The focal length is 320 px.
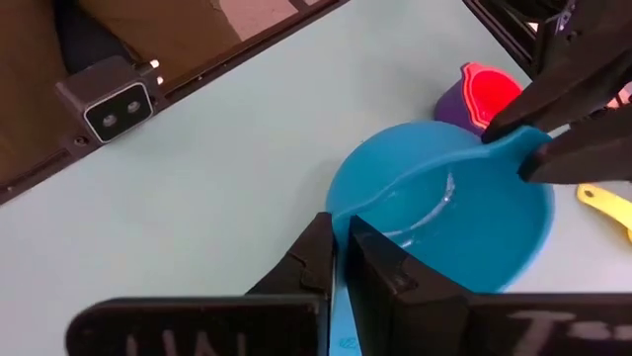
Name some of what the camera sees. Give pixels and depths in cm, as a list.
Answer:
- red cup [491, 88]: 32.3 cm
- purple cup [456, 104]: 31.4 cm

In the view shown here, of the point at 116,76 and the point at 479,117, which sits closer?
the point at 116,76

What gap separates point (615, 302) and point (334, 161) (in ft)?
0.901

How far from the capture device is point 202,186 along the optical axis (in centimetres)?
26.2

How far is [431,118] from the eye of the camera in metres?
0.365

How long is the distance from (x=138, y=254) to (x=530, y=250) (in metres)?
0.240

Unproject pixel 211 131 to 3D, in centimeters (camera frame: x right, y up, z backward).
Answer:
(-8.9, 3.9, -27.9)

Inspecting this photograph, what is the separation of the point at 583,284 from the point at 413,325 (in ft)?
1.415

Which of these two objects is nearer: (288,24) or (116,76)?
(116,76)

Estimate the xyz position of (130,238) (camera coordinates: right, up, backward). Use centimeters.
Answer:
(-13.5, -4.6, -23.4)

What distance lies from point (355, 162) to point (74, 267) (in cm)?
21.8

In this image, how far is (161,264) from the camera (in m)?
0.235

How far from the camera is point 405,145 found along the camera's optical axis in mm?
106

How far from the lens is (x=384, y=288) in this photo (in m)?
0.063

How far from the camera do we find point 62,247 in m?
0.220

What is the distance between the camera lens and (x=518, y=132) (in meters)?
0.100

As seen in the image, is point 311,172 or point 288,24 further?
point 288,24

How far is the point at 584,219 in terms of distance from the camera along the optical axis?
1.284 feet
